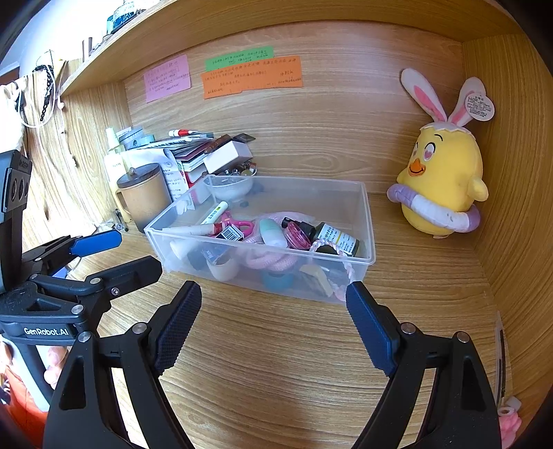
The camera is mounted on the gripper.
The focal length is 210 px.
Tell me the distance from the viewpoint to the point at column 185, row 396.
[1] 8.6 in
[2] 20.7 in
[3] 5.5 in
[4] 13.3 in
[3]
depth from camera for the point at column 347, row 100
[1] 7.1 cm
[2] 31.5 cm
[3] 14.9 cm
[2]
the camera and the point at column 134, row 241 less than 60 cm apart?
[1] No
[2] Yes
[2]
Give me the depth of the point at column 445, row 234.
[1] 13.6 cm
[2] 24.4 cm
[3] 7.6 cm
[2]
